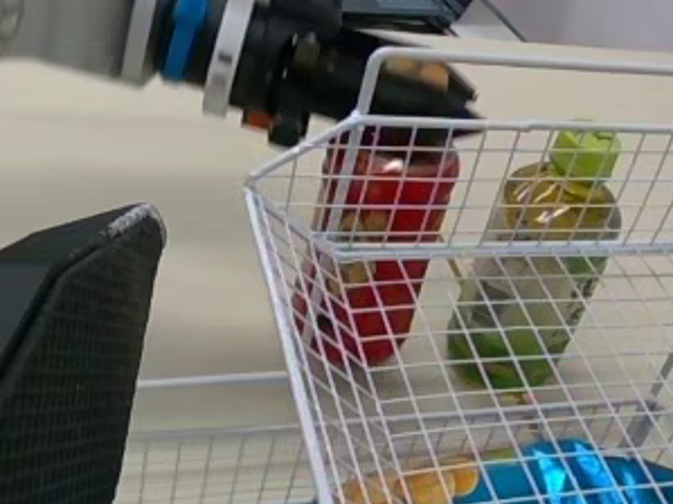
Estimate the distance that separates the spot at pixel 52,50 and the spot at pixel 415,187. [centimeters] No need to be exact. 15
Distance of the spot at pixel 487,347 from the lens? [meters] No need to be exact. 0.46
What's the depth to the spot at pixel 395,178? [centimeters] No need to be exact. 33
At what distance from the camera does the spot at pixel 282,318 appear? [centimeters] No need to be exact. 22
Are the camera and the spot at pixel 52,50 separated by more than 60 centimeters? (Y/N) N.
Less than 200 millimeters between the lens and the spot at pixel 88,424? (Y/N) Y.
